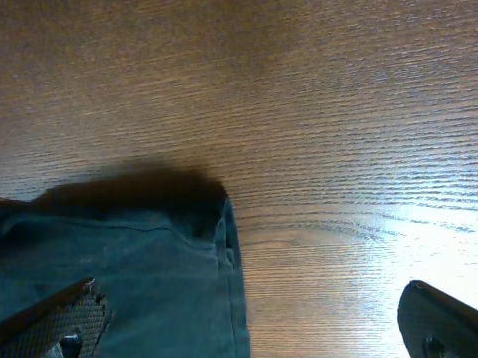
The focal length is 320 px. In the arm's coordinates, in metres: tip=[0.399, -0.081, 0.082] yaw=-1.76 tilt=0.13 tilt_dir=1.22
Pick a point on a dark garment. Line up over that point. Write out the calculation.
Dark garment: at (18, 250)
Where the gripper would land: (272, 176)
Gap right in the picture: about -0.176 m
Gap up in the picture: about -0.067 m
Picture right, in the arm's axes = (cos(yaw), sin(yaw)) = (cos(-1.76), sin(-1.76)) = (-0.188, -0.982)
Picture up, in the arm's axes = (-sin(yaw), cos(yaw)) = (0.982, -0.188)
Move = gap right * picture right + gap up * picture up = -0.176 * (-0.188, -0.982) + (-0.067) * (0.982, -0.188) = (-0.033, 0.185) m
New position = tip + move = (0.399, -0.081) + (-0.033, 0.185) = (0.366, 0.104) m
Length of the move = sqrt((-0.033)^2 + 0.185^2) = 0.188 m
Lined up to begin with (within 0.02 m)? 0.188 >= 0.02, so no
